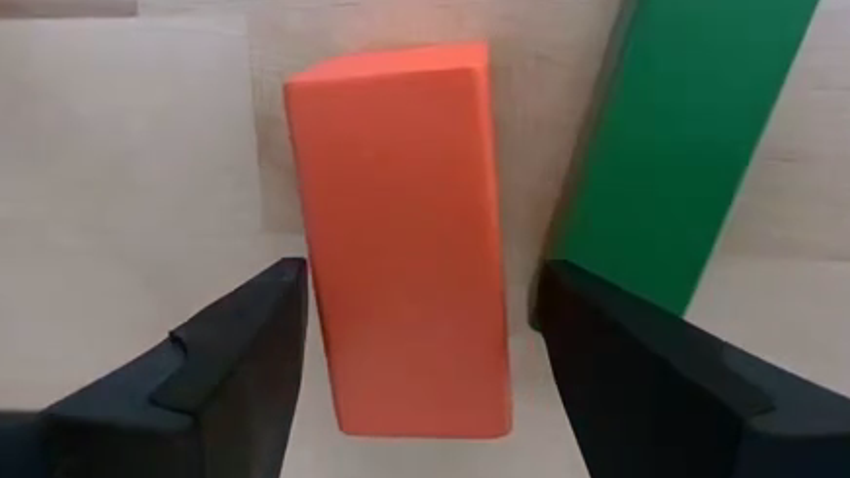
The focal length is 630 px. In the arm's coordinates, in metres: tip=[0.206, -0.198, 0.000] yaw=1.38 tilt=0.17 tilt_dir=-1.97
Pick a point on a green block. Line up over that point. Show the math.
Green block: pixel (708, 96)
Going straight down, the gripper lands at: (436, 289)
Offset right in the image ≈ 0.040 m
Offset up in the image ≈ 0.034 m
Image right, in the arm's axes = (cos(yaw), sin(yaw)) = (cos(1.38), sin(1.38)) = (0.190, 0.982)
Image up, in the arm's axes = (-sin(yaw), cos(yaw)) = (-0.982, 0.190)
Move = offset right · image right + offset up · image up = 0.040 · (0.190, 0.982) + 0.034 · (-0.982, 0.190) = (-0.026, 0.046) m
New position = tip + move = (0.206, -0.198) + (-0.026, 0.046) = (0.180, -0.152) m
Length of the move = √((-0.026)² + 0.046²) = 0.053 m
Lined up before moving (within 0.02 m)? 0.053 ≥ 0.02, so no
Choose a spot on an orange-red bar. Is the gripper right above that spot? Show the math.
Orange-red bar: pixel (404, 231)
Going straight down, the gripper lands at: (436, 289)
Offset right in the image ≈ -0.003 m
Offset up in the image ≈ 0.018 m
Image right, in the arm's axes = (cos(yaw), sin(yaw)) = (cos(1.38), sin(1.38)) = (0.190, 0.982)
Image up, in the arm's axes = (-sin(yaw), cos(yaw)) = (-0.982, 0.190)
Move = offset right · image right + offset up · image up = -0.003 · (0.190, 0.982) + 0.018 · (-0.982, 0.190) = (-0.018, 0.000) m
New position = tip + move = (0.206, -0.198) + (-0.018, 0.000) = (0.188, -0.198) m
Length of the move = √((-0.018)² + 0.000²) = 0.018 m
Lined up (within 0.02 m)? 0.018 < 0.02, so yes
